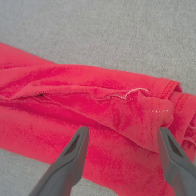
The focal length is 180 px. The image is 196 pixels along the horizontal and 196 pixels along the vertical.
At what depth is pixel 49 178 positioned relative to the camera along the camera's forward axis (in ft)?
0.234

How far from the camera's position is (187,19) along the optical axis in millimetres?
203

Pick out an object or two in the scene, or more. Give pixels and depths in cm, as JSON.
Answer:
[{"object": "bunched red hem", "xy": [156, 112], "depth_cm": 13.0}]

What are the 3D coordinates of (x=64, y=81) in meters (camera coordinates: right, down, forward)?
(-0.034, -0.017, 0.191)

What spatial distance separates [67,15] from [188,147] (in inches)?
9.05

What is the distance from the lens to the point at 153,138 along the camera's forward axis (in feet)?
0.441

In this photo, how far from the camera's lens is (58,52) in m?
0.239

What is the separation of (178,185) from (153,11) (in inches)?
8.39

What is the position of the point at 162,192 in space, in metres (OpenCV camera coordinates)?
(0.057, 0.084, 0.142)

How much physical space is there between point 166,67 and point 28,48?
0.608ft

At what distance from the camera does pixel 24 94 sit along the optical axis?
19.8cm

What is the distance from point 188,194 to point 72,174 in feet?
0.164

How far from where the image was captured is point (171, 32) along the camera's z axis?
0.203 meters

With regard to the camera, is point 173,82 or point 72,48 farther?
point 72,48

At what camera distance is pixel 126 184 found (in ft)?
0.516

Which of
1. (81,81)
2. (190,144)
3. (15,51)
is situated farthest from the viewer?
(15,51)

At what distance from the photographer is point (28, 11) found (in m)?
0.286
